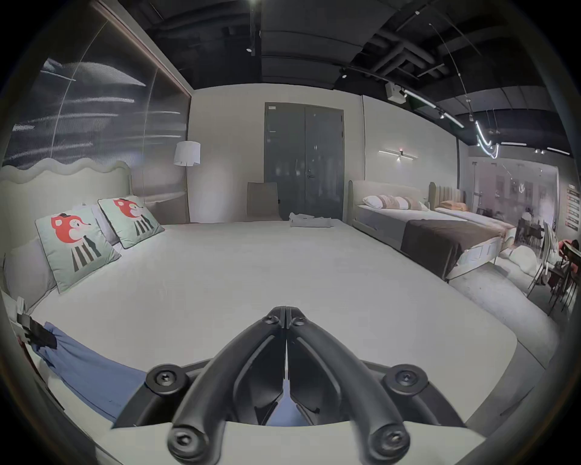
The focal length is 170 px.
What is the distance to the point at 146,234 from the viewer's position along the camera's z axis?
2.871 feet

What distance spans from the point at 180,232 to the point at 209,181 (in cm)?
188.8

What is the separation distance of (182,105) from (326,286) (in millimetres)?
3319

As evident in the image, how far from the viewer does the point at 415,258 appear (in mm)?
1453

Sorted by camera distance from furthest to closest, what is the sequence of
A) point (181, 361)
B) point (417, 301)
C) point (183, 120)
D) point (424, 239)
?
point (183, 120)
point (424, 239)
point (417, 301)
point (181, 361)

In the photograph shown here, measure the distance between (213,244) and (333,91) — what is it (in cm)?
339.5

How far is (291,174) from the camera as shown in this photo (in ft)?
9.27

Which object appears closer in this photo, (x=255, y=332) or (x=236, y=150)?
(x=255, y=332)

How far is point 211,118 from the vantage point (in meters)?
2.35

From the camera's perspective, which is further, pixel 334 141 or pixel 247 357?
pixel 334 141

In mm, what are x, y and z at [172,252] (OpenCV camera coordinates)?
(-570, 92, 702)

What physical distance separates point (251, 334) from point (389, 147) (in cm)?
389.5

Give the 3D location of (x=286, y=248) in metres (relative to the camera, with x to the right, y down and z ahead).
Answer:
(-0.020, 0.071, 0.781)

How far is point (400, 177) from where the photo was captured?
3.04 m

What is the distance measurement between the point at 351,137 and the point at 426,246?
2389 mm

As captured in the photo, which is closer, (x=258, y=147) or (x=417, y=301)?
(x=417, y=301)

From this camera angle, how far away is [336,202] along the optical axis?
10.064 ft

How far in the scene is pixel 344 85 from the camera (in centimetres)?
244.7

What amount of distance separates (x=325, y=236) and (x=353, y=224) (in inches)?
85.50

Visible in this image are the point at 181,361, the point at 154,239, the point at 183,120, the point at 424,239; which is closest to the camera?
the point at 181,361

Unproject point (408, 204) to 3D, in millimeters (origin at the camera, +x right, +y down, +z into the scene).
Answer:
(2115, -527, 2609)

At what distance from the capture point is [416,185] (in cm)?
313.4

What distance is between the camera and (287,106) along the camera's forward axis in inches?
97.30
